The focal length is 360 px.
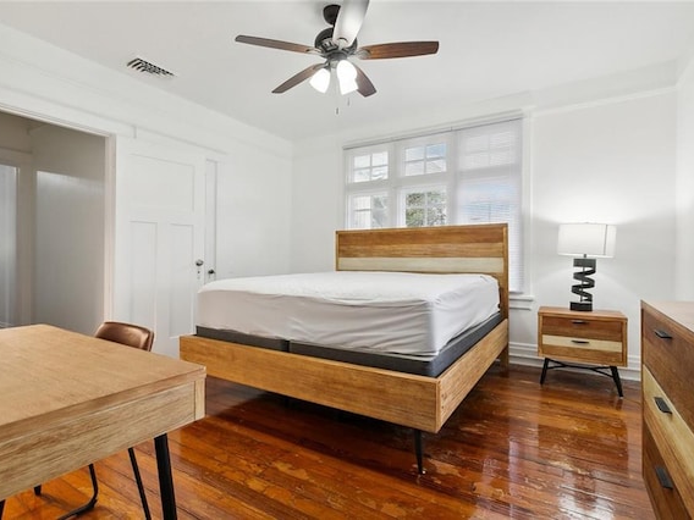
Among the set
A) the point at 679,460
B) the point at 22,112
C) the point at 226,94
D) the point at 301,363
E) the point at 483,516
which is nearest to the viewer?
the point at 679,460

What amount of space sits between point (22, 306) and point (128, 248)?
231 centimetres

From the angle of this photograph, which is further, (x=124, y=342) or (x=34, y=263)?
(x=34, y=263)

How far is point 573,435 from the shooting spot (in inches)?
80.5

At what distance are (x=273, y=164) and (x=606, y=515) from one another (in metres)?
4.39

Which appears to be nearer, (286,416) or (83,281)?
(286,416)

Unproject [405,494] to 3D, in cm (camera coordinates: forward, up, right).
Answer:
(151, -98, 24)

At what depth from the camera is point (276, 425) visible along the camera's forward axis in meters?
2.14

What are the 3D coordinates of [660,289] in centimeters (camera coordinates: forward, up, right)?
(293, -24, 252)

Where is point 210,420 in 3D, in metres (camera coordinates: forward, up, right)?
(2.20, -0.99, -0.84)

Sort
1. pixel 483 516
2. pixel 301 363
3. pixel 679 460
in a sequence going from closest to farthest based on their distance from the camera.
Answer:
pixel 679 460, pixel 483 516, pixel 301 363

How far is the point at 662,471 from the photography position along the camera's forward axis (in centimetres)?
111

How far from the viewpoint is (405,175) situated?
4.09 meters

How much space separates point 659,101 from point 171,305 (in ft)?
14.8

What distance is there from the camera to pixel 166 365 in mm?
882

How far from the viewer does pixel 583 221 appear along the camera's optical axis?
318 cm

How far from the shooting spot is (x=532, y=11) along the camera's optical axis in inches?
88.7

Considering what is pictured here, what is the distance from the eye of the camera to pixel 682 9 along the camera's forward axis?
224 cm

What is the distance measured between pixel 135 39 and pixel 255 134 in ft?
6.06

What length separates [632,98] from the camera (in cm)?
302

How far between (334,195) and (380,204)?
66 cm

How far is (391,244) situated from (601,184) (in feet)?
6.31

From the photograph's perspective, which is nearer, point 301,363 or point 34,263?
point 301,363
